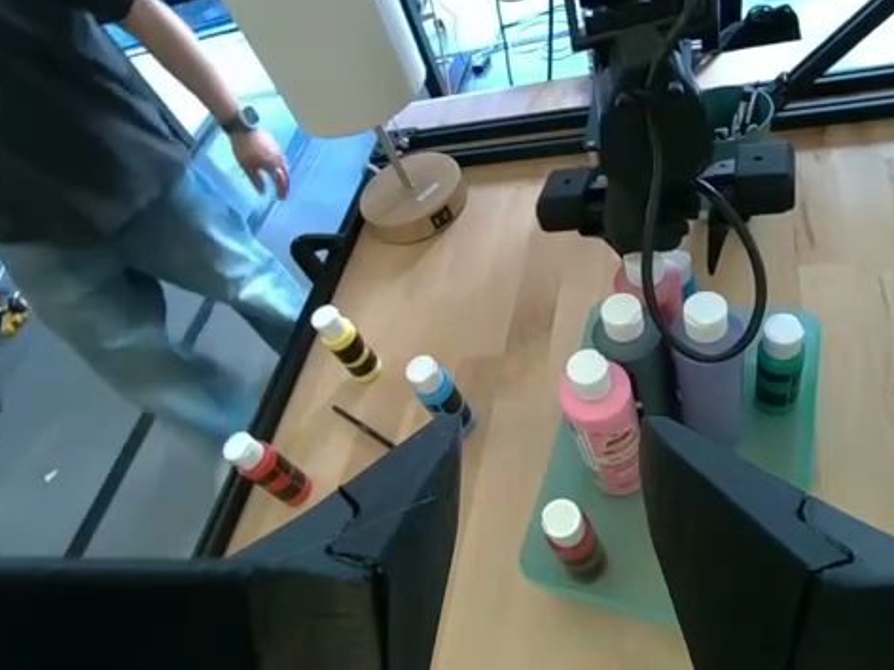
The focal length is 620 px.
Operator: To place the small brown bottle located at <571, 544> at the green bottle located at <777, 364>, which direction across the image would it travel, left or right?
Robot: right
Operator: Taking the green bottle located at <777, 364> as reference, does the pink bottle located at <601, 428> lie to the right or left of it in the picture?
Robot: left
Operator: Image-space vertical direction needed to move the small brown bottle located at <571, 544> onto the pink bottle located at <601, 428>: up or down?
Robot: up
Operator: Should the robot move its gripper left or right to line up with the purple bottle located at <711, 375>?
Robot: right
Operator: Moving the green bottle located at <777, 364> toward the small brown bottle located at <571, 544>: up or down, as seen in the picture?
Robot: down
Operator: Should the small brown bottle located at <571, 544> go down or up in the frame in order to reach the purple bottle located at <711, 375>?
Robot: up
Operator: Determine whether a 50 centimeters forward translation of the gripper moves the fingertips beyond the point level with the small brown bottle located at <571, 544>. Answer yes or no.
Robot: yes
